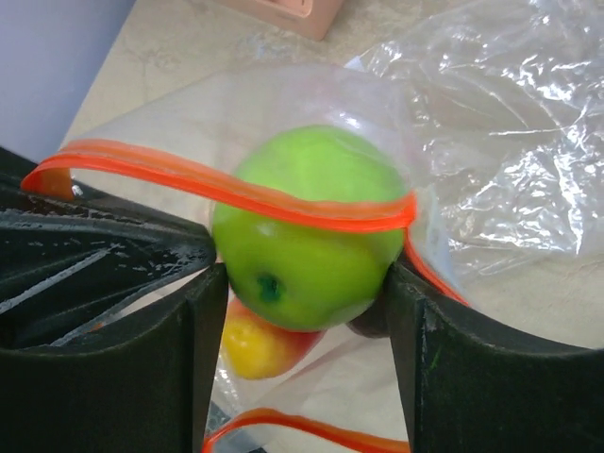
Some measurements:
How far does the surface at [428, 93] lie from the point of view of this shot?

about 349 millimetres

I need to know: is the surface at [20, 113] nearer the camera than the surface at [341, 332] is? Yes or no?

no

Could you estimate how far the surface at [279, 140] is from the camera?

about 133 millimetres

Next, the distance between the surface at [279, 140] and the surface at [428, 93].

about 267 millimetres

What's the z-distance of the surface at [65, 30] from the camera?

about 486 millimetres

